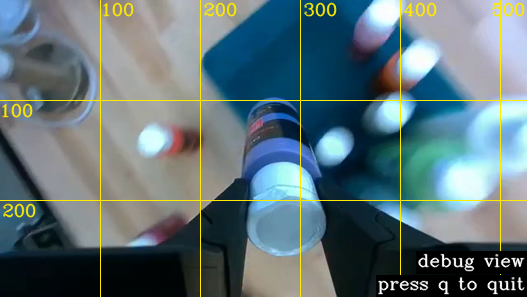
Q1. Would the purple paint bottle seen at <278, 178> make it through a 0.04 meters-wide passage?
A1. Yep

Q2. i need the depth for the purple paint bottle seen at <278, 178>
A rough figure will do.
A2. 0.09 meters

